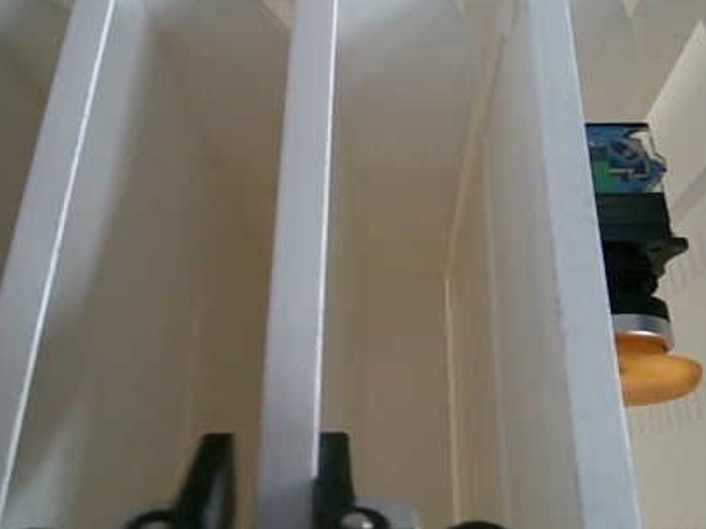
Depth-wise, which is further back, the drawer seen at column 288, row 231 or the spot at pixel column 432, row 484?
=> the spot at pixel column 432, row 484
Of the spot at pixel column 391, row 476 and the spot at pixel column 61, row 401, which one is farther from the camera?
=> the spot at pixel column 391, row 476
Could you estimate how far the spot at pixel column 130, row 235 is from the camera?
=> 0.205 m
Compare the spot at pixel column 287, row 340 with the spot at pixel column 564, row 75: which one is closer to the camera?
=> the spot at pixel column 287, row 340
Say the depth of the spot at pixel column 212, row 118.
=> 0.261 m
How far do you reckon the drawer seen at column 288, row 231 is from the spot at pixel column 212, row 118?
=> 0.123 m
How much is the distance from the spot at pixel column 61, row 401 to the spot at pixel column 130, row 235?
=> 0.058 m
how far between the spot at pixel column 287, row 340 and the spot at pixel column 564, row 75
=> 0.108 m
